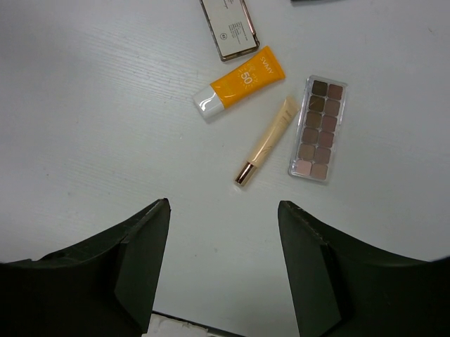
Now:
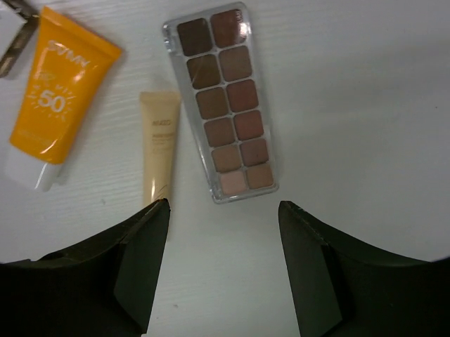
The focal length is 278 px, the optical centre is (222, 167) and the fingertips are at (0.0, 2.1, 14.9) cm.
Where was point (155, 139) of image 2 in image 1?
[282, 118]
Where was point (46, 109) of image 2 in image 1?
[242, 79]
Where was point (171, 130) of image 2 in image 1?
[289, 120]
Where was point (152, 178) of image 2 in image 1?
[268, 136]
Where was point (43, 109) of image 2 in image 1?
[240, 79]
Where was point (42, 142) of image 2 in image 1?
[228, 92]
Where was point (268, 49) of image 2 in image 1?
[348, 110]
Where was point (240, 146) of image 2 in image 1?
[317, 148]
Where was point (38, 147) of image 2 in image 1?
[225, 93]
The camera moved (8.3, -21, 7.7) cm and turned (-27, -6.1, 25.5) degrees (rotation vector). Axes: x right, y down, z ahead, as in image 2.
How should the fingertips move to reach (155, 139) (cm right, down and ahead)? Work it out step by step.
Same point in image 1: (282, 118)
Lens distortion: small
With the camera's turn undone = (282, 118) rotated by (27, 6.1, -25.5) degrees = (263, -80)
Disparity in y = -80 - 139 = -219 px
Pixels from centre = -80 - 167 = -247 px
Depth = (focal length · move down - pixels from centre · move ahead) / disparity = (278 · (-21) - (-247) · 7.7) / (-219) = (-5838 - (-1901.9)) / (-219) = -3936.1 / (-219) = 18.0 cm
Right of the camera = (x - centre x) · depth / focal length = (155 - 222) · 18.0 / 278 = -4.3 cm
Down from the camera = (y - centre y) · depth / focal length = (139 - 167) · 18.0 / 278 = -1.8 cm
Offset = (right, down, depth) - fingertips = (-4.3, -1.8, 18.0) - (0.0, 2.1, 14.9) = (-4.3, -3.9, 3.1) cm
Would closing now pinch that exact spot? no
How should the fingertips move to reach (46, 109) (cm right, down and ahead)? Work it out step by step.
Same point in image 1: (242, 79)
Lens distortion: small
With the camera's turn undone = (242, 79) rotated by (27, 6.1, -25.5) degrees = (193, -111)
Disparity in y = -111 - 109 = -220 px
Pixels from centre = -111 - 167 = -278 px
Depth = (focal length · move down - pixels from centre · move ahead) / disparity = (278 · (-21) - (-278) · 7.7) / (-220) = (-5838 - (-2140.6)) / (-220) = -3697.4 / (-220) = 16.8 cm
Right of the camera ≈ -10.8 cm
Down from the camera ≈ -3.5 cm
Offset = (right, down, depth) - fingertips = (-10.8, -3.5, 16.8) - (0.0, 2.1, 14.9) = (-10.8, -5.6, 1.9) cm
Would closing now pinch that exact spot? no
